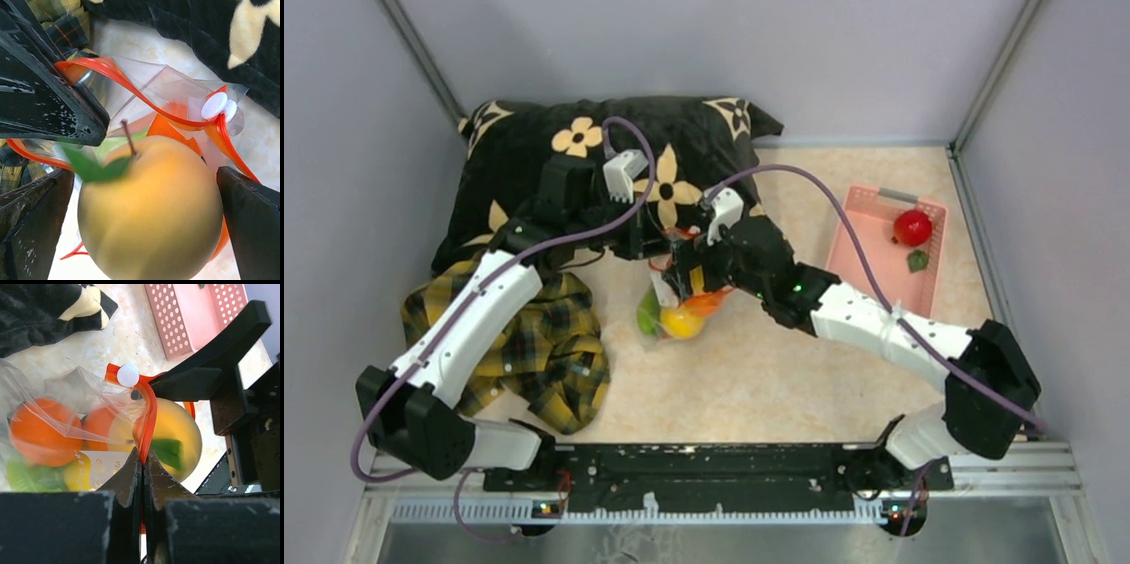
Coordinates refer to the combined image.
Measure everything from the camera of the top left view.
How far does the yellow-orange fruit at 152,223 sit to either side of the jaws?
0.004 m to the right

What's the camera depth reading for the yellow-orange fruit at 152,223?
0.105 m

